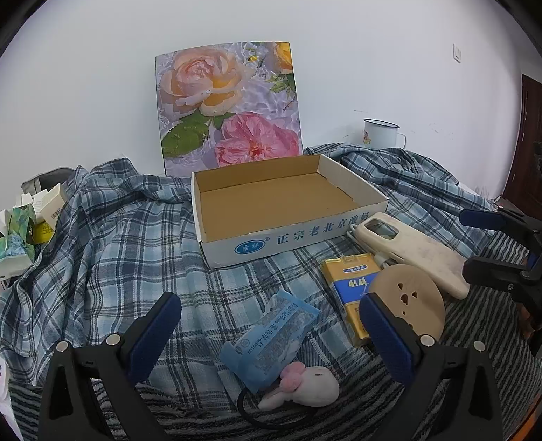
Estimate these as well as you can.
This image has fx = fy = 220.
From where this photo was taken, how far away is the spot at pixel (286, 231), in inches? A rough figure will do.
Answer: Approximately 9 inches.
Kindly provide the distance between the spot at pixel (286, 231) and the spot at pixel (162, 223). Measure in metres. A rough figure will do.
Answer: Around 0.19 metres, point to point.
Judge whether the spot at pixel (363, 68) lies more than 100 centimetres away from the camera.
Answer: no
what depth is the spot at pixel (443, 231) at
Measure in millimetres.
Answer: The depth is 251 millimetres.
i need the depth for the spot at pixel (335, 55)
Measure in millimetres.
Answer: I'd say 451 millimetres.
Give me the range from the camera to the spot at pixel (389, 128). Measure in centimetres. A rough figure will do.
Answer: 47 centimetres or so.
